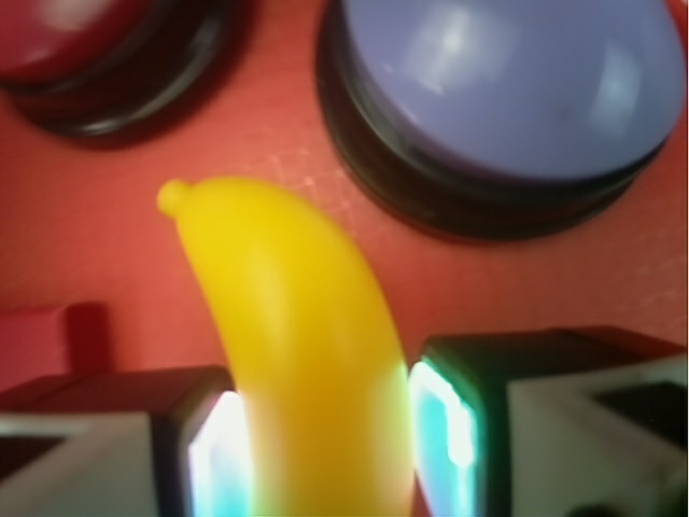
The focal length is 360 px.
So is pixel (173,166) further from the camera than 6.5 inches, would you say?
No
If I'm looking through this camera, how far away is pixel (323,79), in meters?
0.082
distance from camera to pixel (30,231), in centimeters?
10.6
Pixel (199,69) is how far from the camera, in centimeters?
9.0
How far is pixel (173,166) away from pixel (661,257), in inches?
5.4
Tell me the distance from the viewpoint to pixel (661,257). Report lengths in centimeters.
8.6
